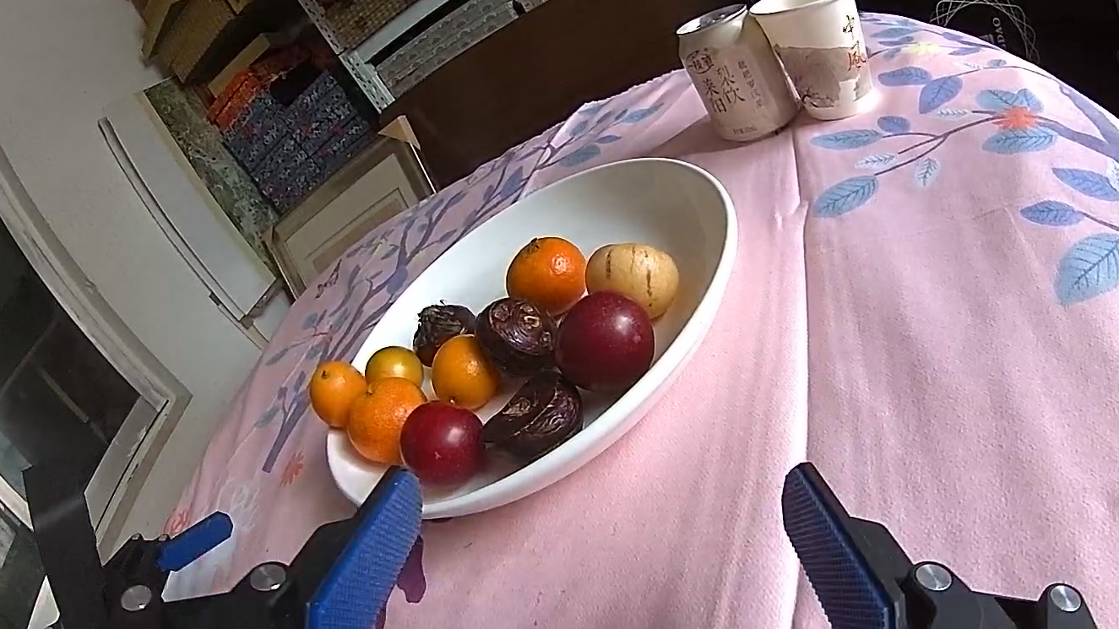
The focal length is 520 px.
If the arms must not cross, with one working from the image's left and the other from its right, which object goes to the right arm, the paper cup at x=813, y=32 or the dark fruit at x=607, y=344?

the paper cup

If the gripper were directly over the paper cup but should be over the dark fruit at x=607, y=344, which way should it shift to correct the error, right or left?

left

